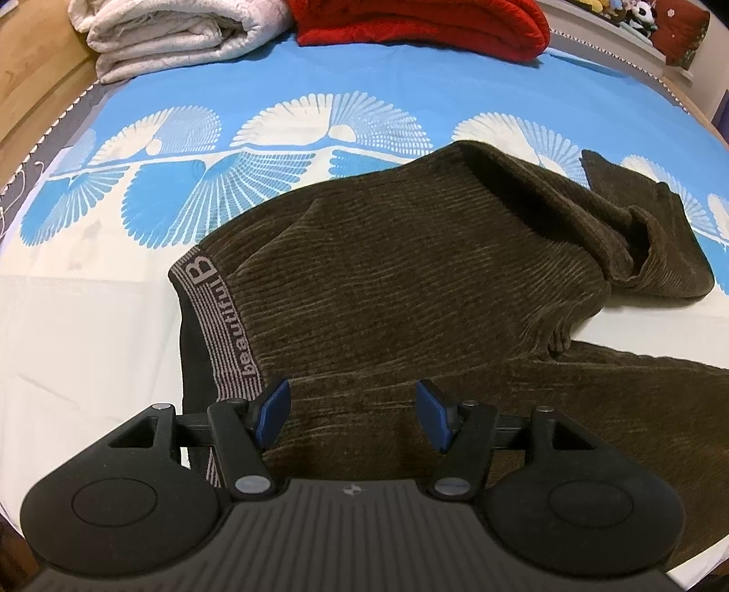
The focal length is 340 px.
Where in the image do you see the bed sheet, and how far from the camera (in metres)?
(318,91), 0.470 metres

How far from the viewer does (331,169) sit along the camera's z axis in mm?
376

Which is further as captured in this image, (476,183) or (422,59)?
(422,59)

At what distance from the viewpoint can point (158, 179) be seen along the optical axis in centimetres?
38.2

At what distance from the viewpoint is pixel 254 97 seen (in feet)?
1.543

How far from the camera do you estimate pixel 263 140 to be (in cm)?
40.6

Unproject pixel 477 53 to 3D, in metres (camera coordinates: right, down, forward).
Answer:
(0.276, -0.566, 0.573)

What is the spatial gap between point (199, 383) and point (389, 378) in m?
0.154

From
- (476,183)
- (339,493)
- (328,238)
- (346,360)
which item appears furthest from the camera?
(476,183)

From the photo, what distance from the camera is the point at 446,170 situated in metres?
0.353

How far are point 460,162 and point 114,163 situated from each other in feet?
1.700

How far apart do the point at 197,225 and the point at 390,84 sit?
392 mm

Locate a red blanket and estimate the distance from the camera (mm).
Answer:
[423, 17], 505 mm

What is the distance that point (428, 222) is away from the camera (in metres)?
0.321

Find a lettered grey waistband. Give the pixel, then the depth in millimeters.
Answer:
[218, 318], 267 millimeters

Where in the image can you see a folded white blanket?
(173, 32)

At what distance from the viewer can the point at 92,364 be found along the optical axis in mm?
266

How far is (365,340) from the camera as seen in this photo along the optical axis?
26.3cm

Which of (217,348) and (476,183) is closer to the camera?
(217,348)

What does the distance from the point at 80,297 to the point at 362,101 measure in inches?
18.58

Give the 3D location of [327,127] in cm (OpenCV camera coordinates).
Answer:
(-3.8, -24.0, 41.6)
